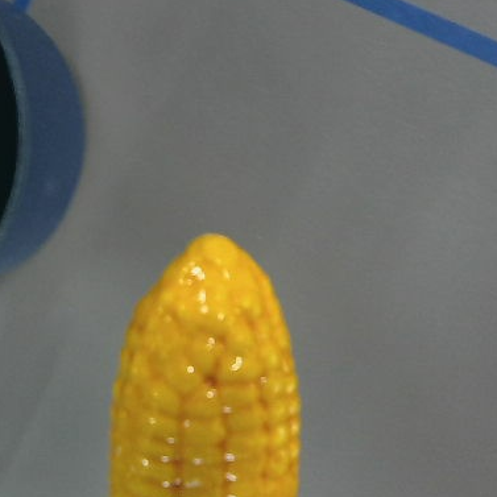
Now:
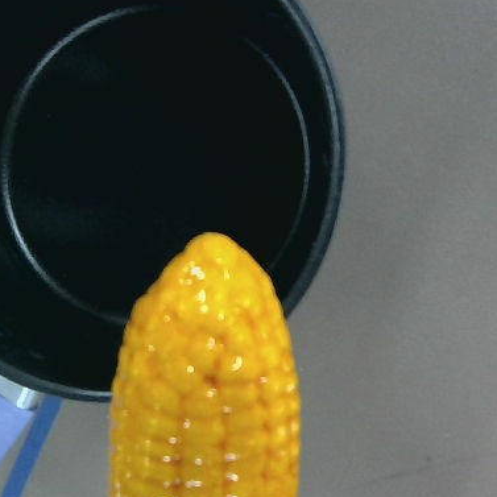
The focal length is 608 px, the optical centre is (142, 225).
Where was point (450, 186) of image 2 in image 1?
[184, 162]
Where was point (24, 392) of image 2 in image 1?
out of view
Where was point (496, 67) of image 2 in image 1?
[220, 66]
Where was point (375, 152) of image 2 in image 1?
[129, 132]
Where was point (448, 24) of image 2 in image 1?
[186, 28]
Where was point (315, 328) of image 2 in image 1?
[84, 275]
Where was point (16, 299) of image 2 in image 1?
out of view
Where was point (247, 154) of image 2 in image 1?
hidden
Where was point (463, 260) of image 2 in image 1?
[192, 223]
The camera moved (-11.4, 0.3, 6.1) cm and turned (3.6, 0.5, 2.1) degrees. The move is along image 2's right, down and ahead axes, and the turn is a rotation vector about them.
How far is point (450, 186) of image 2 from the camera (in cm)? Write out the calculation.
Same point in image 1: (184, 162)
Lens distortion: small
Corrected for the turn = (184, 162) rotated by (-3.6, -0.5, -2.1) degrees = (177, 199)
Disparity in x = 177 - 450 = -273 px
Pixels from centre = 177 - 142 = 35 px
Depth = (focal length × move right - pixels from centre × move ahead) / disparity = (608 × (-11.4) - 35 × 6.1) / (-273) = (-6931.2 - 213.5) / (-273) = -7144.7 / (-273) = 26.2 cm
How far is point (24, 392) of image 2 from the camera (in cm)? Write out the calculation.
Same point in image 1: out of view, so can't triangulate
Estimated depth ≈ 23.2 cm
